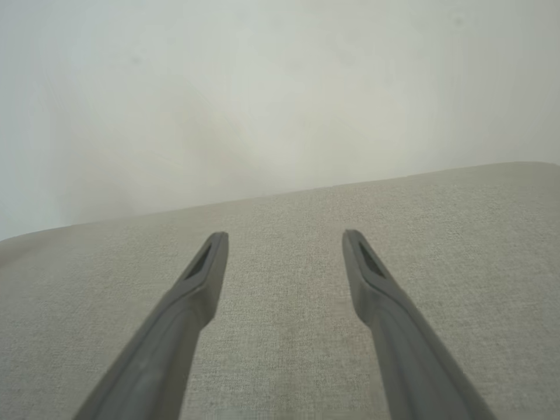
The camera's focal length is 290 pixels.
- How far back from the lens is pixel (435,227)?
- 28.6 centimeters
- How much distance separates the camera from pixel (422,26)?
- 49.0 centimeters
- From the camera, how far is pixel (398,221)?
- 30.7 centimeters
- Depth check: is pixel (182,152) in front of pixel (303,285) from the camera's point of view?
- nope
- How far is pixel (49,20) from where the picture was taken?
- 55.8 centimeters
